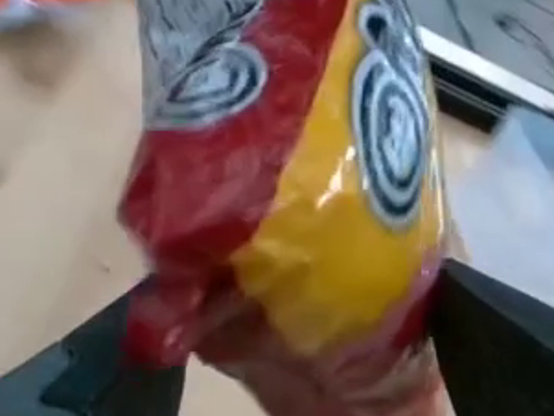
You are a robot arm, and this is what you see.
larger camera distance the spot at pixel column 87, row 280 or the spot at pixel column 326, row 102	the spot at pixel column 87, row 280
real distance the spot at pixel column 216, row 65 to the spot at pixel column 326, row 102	1.6 centimeters
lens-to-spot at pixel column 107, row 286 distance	26.6 centimeters
